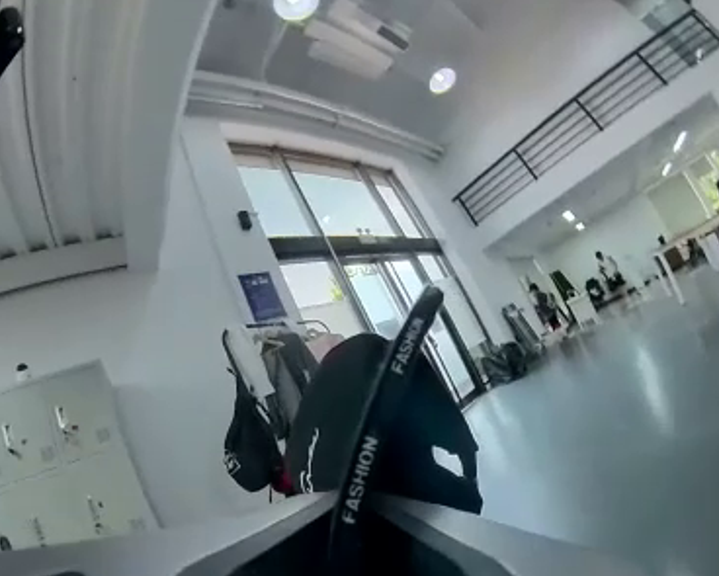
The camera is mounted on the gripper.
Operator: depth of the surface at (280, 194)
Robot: Approximately 3.90 m.
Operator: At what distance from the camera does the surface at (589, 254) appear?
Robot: Approximately 6.91 m.
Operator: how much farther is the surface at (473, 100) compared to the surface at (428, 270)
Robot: Approximately 0.80 m.
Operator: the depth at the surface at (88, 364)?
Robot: Approximately 1.14 m.
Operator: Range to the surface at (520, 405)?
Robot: Approximately 2.86 m.
